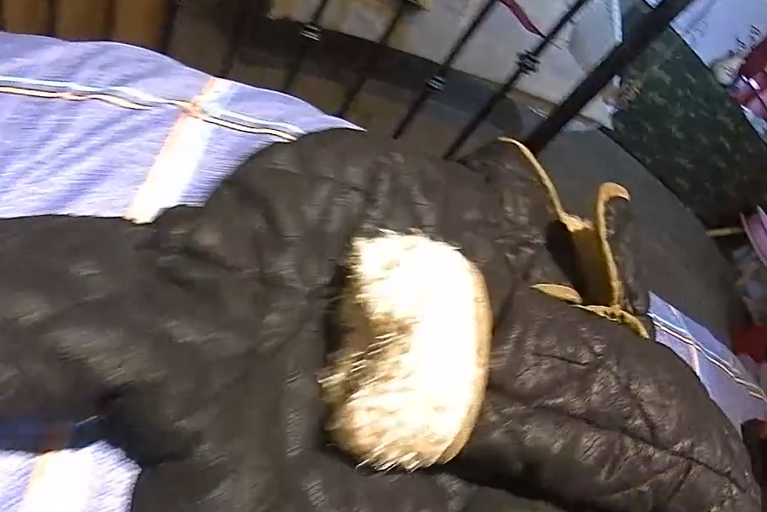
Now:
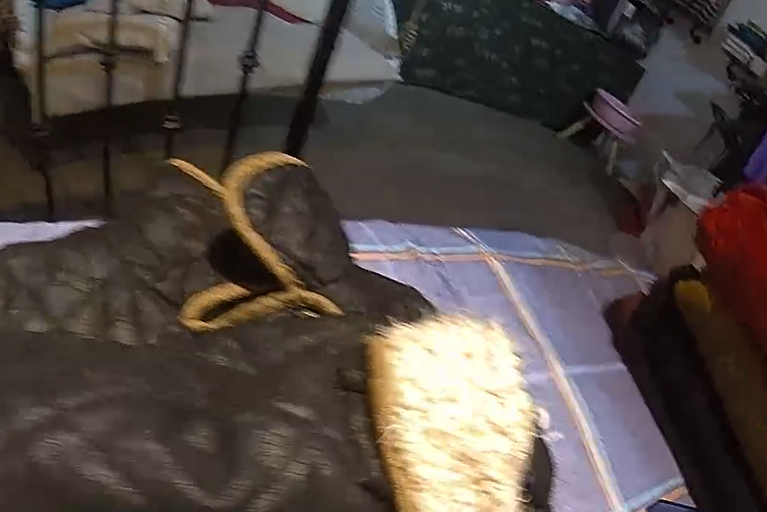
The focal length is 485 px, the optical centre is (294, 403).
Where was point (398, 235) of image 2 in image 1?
hidden
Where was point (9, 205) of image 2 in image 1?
hidden
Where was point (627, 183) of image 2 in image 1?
[749, 304]
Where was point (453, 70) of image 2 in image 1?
[640, 133]
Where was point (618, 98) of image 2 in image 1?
out of view
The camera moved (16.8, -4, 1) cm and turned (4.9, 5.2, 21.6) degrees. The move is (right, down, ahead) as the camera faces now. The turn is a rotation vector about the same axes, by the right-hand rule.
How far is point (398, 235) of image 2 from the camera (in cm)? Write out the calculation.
Match in image 1: hidden, so can't triangulate
Estimated depth ~ 45.5 cm
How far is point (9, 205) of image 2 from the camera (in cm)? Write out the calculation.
Match in image 1: hidden, so can't triangulate
Estimated depth ~ 91.8 cm
